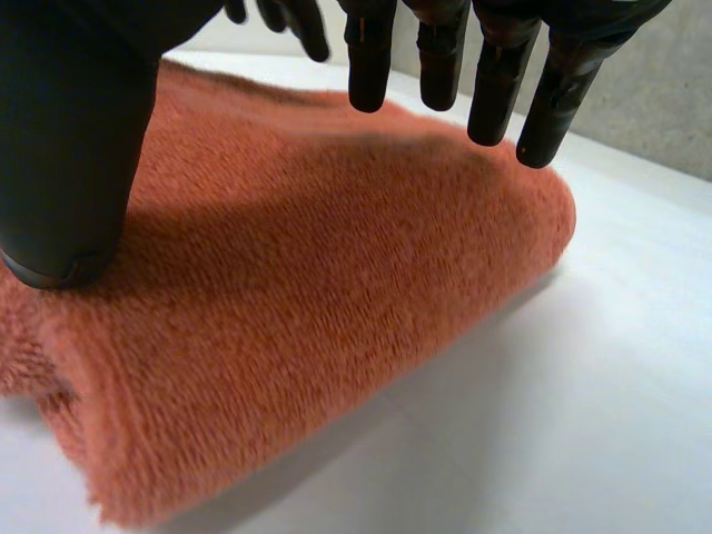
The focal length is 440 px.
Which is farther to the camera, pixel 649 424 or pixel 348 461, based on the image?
pixel 649 424

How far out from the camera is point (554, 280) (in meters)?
0.223

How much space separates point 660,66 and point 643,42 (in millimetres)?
35

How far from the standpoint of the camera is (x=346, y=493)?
11.1 cm

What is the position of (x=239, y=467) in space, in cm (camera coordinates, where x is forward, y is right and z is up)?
(9.8, -2.5, -4.6)

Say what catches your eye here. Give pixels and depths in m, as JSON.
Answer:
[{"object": "towel", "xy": [310, 278], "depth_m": 0.121}]

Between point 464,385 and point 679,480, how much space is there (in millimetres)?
68

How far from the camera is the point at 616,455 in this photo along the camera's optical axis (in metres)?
0.136

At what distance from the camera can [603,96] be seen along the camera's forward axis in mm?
559

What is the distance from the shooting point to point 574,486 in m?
0.124

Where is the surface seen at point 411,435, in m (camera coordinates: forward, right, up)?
(0.130, 0.017, -0.051)

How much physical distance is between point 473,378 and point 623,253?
0.174 metres

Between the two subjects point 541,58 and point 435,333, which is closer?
point 435,333

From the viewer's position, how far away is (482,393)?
0.489 feet

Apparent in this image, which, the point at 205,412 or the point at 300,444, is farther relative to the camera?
the point at 300,444

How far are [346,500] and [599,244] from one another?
236mm

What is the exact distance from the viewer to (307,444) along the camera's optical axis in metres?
0.123

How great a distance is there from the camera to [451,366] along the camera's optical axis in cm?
15.8
